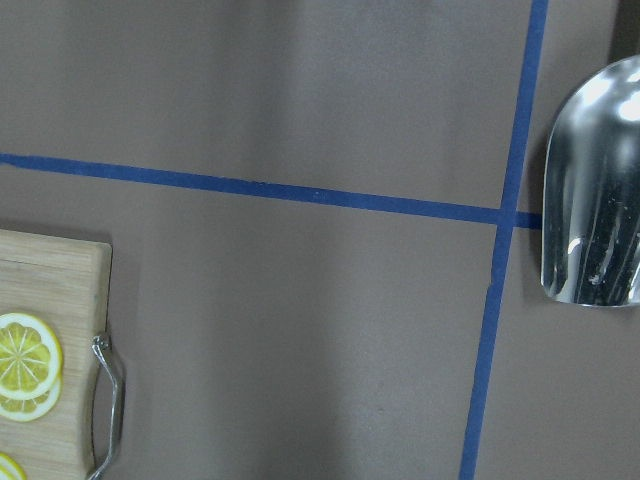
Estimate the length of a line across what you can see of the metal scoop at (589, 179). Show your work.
Actual size ≈ 13.3 cm
Opposite edges: (589, 78), (589, 305)
Size in pixels = 305 - 78 = 227 px
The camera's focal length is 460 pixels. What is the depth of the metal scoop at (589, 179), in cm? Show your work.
Depth = focal length × actual size / size in pixels = 460 × 13.3 / 227 = 27.0 cm
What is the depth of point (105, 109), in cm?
31.0
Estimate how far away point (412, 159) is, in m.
0.29
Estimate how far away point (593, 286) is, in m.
0.28
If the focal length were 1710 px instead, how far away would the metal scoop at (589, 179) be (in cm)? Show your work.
Depth = focal length × actual size / size in pixels = 1710 × 13.3 / 227 = 100.2 cm
